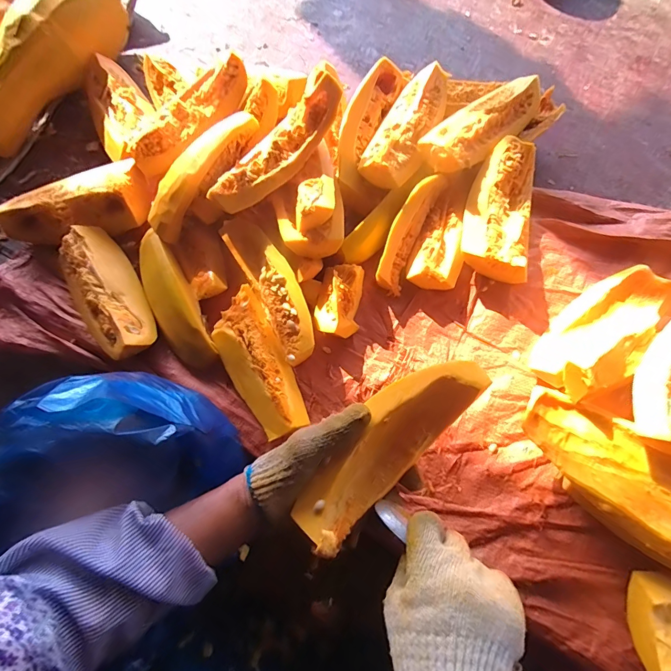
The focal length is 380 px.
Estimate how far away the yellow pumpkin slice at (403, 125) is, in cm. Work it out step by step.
Edge pixels: (444, 70), (374, 185)
Real size ~ 16.9 cm
Size in pixels = sqrt((444 - 374)**2 + (185 - 70)**2) = 135 px
Distance = focal length * real size / size in pixels = 380 * 16.9 / 135 = 47.6 cm
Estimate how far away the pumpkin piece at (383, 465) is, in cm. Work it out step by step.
Edge pixels: (469, 361), (309, 538)
Real size ~ 21.0 cm
Size in pixels = sqrt((469 - 309)**2 + (538 - 361)**2) = 239 px
Distance = focal length * real size / size in pixels = 380 * 21.0 / 239 = 33.4 cm
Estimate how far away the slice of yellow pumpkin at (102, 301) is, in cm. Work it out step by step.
Edge pixels: (74, 225), (133, 355)
Real size ~ 18.0 cm
Size in pixels = sqrt((133 - 74)**2 + (355 - 225)**2) = 143 px
Distance = focal length * real size / size in pixels = 380 * 18.0 / 143 = 47.8 cm
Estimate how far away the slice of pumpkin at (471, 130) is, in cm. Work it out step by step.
Edge pixels: (424, 160), (540, 84)
Real size ~ 17.7 cm
Size in pixels = sqrt((540 - 424)**2 + (160 - 84)**2) = 139 px
Distance = focal length * real size / size in pixels = 380 * 17.7 / 139 = 48.4 cm
